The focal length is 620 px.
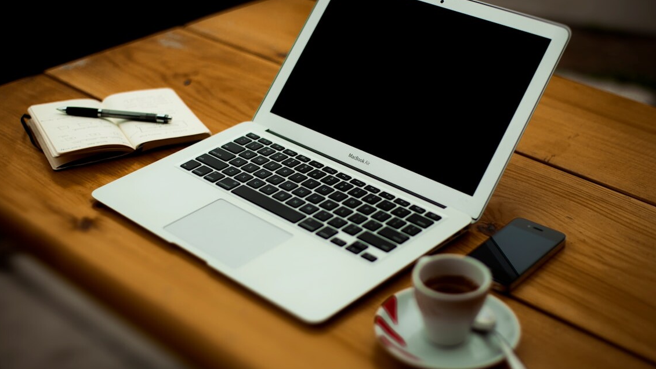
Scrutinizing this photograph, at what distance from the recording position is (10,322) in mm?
1747

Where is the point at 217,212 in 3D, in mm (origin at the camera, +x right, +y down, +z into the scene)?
(-147, 37, 824)

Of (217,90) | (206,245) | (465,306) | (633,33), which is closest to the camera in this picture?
(465,306)

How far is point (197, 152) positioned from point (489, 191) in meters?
0.44

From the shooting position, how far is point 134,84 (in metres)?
1.22

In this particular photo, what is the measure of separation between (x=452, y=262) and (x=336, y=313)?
140 mm

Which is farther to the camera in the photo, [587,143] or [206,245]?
[587,143]

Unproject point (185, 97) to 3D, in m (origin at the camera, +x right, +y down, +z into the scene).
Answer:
(-0.27, -0.17, 1.18)

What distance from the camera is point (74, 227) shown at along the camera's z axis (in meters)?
0.80

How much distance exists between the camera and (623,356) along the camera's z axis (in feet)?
2.14

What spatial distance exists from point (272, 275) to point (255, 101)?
542 millimetres

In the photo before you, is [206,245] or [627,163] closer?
[206,245]

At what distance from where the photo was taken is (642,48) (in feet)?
11.3

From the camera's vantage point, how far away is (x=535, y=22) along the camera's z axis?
0.82m

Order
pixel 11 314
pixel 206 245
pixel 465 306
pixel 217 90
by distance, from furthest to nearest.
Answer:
pixel 11 314 > pixel 217 90 > pixel 206 245 > pixel 465 306

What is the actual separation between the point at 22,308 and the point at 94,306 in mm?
213

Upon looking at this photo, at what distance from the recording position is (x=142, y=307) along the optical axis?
0.68 m

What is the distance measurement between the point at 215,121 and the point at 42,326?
3.33ft

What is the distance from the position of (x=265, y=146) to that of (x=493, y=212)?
1.17ft

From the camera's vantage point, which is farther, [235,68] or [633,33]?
[633,33]

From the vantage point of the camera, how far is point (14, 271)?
6.31 ft

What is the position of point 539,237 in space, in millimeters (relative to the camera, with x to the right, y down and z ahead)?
(281, 70, 825)

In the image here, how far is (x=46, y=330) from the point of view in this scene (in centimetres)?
172
